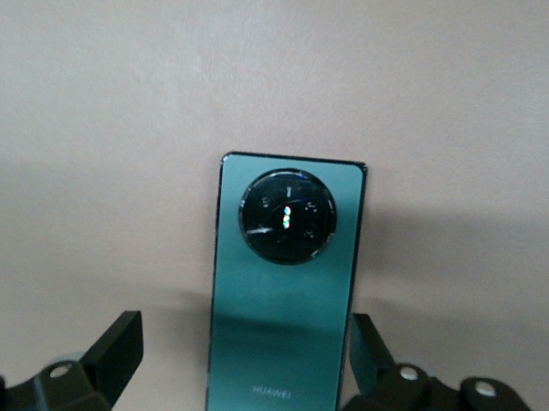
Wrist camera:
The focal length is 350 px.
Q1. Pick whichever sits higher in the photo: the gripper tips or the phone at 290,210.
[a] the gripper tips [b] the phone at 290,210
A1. [b] the phone at 290,210

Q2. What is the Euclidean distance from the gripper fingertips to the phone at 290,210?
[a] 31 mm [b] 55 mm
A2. [b] 55 mm

